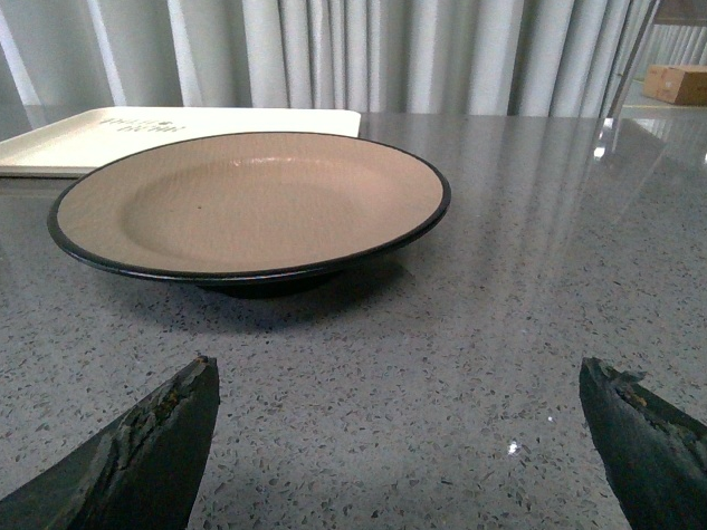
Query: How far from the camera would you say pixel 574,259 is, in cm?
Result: about 29.1 centimeters
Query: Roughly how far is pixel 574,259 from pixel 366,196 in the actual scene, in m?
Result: about 0.143 meters
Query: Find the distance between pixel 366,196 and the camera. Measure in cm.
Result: about 30.5 centimeters
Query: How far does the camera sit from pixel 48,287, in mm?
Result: about 257 millimeters
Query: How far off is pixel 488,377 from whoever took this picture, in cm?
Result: about 19.3 centimeters
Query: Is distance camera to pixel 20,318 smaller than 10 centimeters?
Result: no
